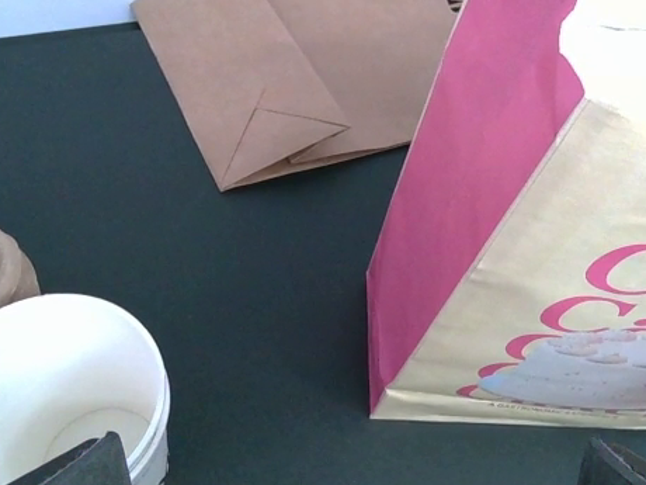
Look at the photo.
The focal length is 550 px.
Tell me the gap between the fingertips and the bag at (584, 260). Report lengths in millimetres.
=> 117 mm
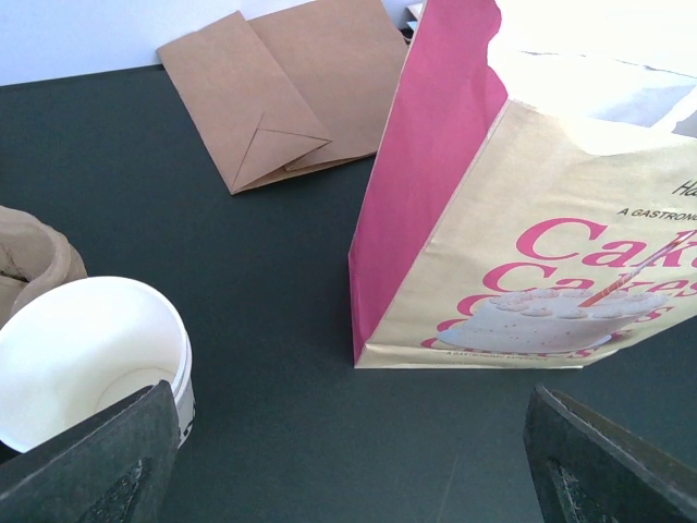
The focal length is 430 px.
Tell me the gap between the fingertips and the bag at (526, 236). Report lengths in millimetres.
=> 115 mm
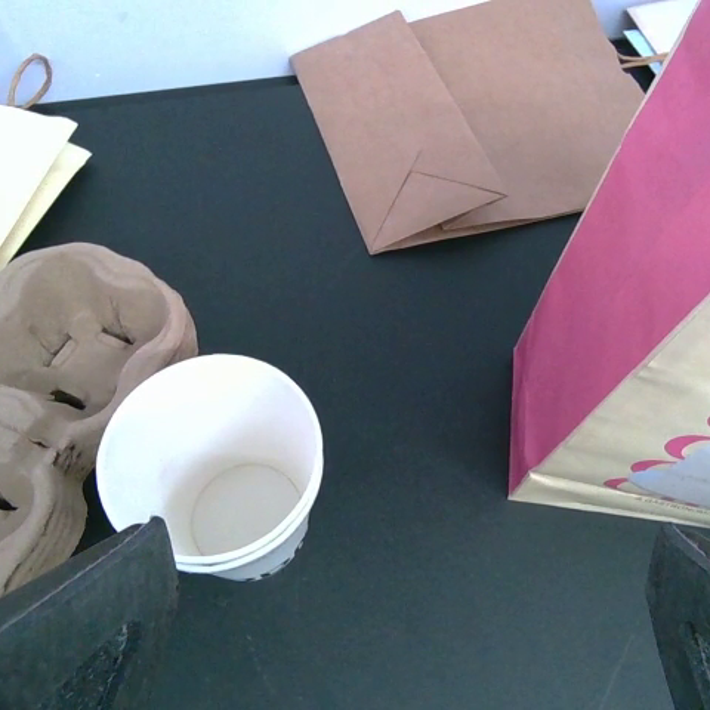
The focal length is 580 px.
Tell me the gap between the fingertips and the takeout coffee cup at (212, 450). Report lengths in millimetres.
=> 237 mm
